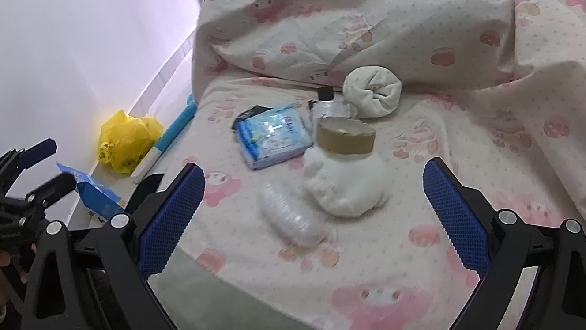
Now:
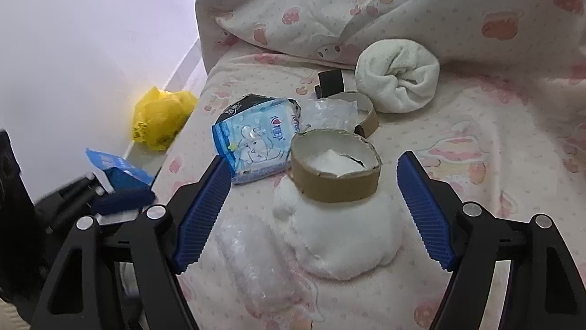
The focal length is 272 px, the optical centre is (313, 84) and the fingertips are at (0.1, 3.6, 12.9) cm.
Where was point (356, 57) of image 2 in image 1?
[342, 78]
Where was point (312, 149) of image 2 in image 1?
[333, 124]
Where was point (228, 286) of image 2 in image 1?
[262, 242]
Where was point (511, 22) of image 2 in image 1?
[451, 54]
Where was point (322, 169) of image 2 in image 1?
[344, 131]
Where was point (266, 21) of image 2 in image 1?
[265, 50]
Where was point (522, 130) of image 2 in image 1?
[462, 123]
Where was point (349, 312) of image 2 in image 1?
[363, 242]
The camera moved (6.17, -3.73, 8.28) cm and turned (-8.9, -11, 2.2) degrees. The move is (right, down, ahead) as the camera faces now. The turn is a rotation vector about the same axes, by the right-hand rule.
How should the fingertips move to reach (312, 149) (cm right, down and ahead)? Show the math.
Same point in image 1: (333, 124)
Lens distortion: small
Corrected for the turn = (333, 124) rotated by (8.9, 11, -2.2) degrees = (387, 80)
Parallax in x = 387 - 312 = 75 px
Pixels from centre = 387 - 313 = 74 px
Depth = (focal length × move right - pixels from centre × move ahead) / parallax = (272 × 6.17 - 74 × 8.28) / 75 = (1678.24 - 612.72) / 75 = 1065.52 / 75 = 14.2 cm
Right of the camera = (x - centre x) × depth / focal length = (312 - 313) × 14.2 / 272 = -0.1 cm
Down from the camera = (y - centre y) × depth / focal length = (149 - 84) × 14.2 / 272 = 3.4 cm
From the fingertips = (right, down, depth) - fingertips = (-0.1, 3.4, 14.2) - (0.1, 3.6, 12.9) = (-0.2, -0.2, 1.3) cm
Would the fingertips close on that exact spot? maybe
